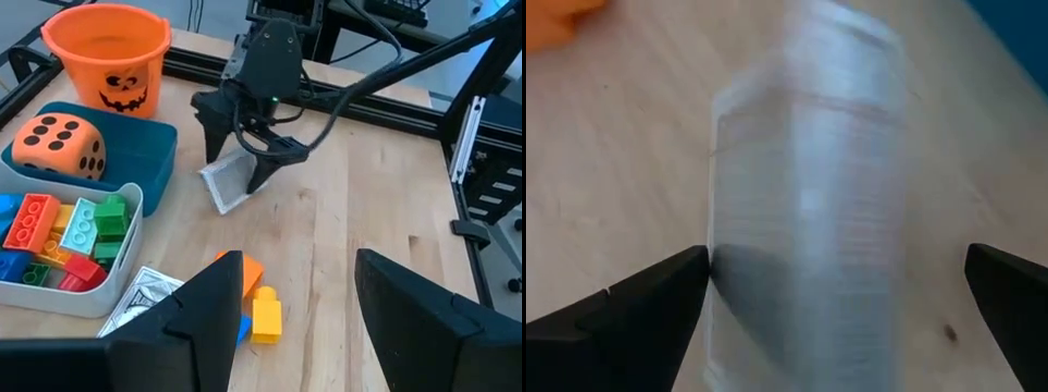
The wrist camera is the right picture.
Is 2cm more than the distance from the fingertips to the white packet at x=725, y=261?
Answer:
no
